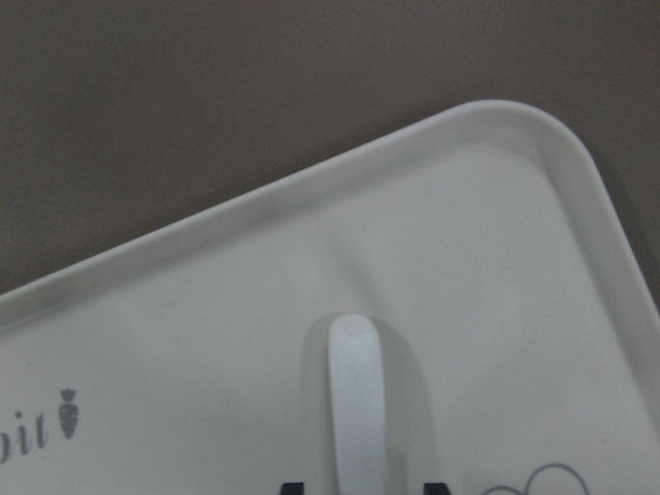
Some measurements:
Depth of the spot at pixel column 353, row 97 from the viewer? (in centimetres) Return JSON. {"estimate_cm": 16.9}
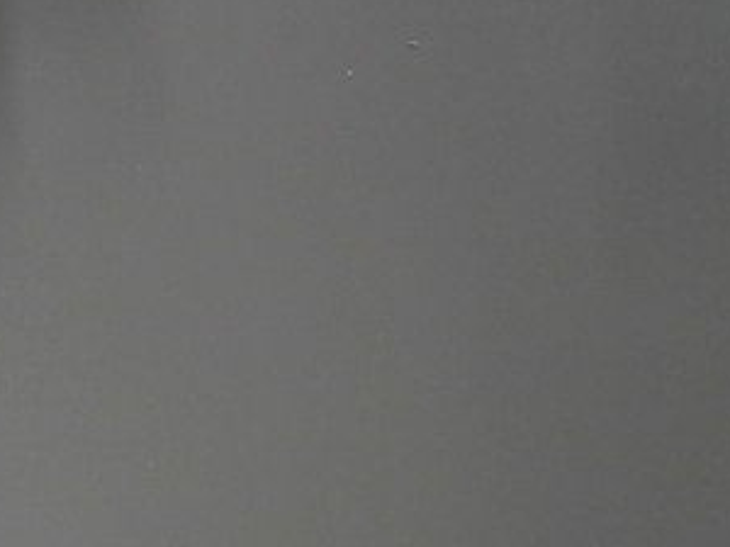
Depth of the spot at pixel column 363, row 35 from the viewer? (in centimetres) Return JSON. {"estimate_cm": 36.0}
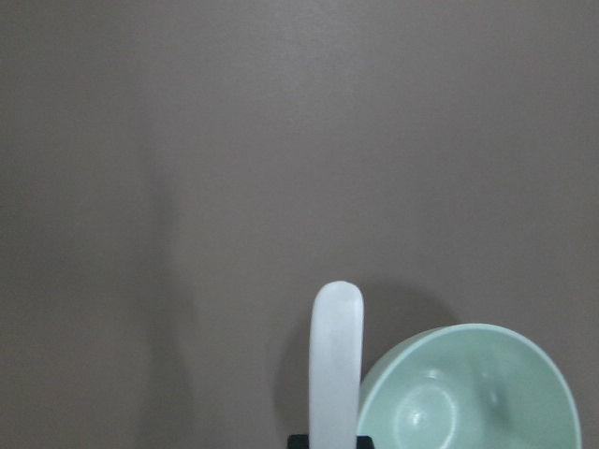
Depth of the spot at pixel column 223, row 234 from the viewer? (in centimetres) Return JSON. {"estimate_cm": 25.8}
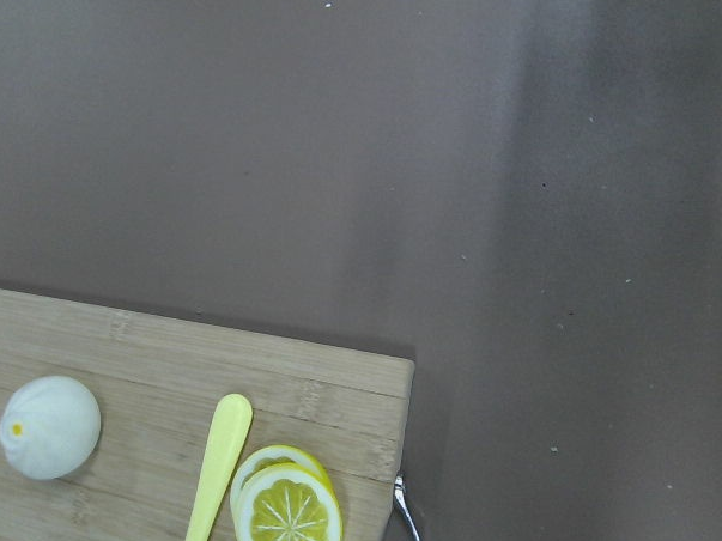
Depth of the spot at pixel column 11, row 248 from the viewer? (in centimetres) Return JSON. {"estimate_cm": 40.4}
